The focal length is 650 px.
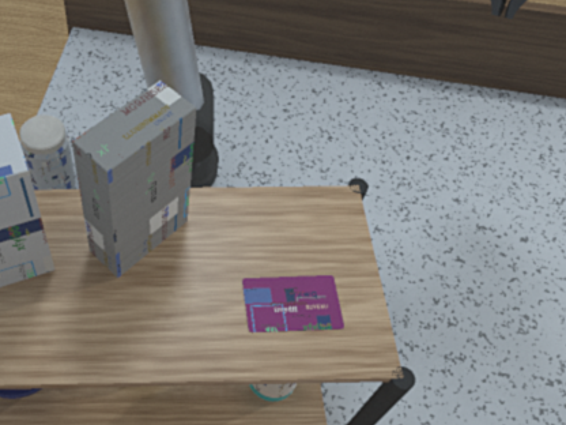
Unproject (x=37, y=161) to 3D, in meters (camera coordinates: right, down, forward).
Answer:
(-0.339, -0.071, 0.862)

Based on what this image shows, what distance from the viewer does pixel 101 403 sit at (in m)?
0.785

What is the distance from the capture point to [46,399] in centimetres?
77.4

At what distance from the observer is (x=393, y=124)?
1138 millimetres

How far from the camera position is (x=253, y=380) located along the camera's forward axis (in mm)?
560

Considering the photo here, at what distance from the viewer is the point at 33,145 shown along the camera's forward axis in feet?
2.774

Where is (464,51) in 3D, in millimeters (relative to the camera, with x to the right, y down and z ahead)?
(292, -267, 1156)

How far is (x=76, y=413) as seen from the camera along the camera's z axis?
0.773 m

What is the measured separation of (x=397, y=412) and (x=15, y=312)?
0.514 meters

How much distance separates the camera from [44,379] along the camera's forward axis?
1.723 ft

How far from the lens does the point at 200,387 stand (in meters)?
0.820
